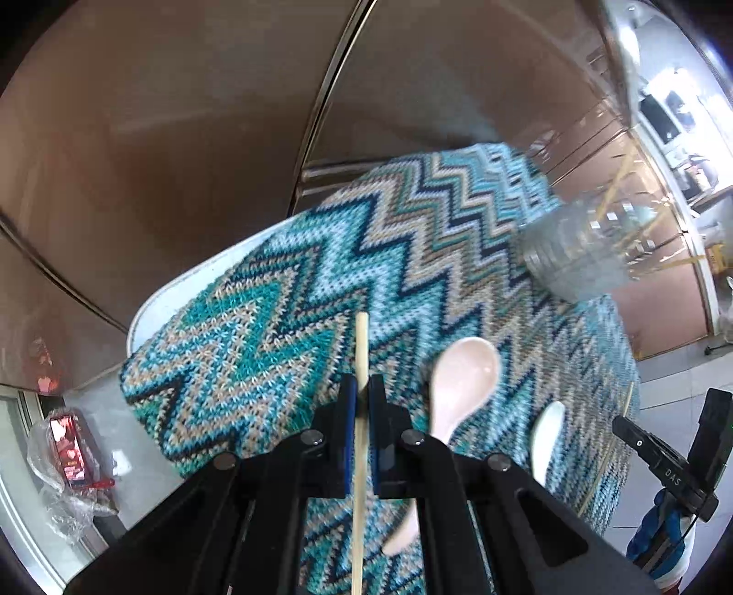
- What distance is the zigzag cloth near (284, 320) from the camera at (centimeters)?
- About 14.6 centimeters.
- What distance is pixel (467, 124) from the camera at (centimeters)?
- About 27.8 centimeters.
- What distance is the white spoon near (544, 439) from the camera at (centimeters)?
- About 18.5 centimeters.
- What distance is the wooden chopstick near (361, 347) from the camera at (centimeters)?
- About 12.6 centimeters.
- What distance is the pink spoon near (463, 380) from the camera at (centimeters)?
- About 16.2 centimeters.
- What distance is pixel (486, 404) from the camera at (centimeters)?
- About 18.3 centimeters.
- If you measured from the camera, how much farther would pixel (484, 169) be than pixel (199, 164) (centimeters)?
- About 12.5 centimeters.
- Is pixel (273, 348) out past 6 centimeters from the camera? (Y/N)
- Y.
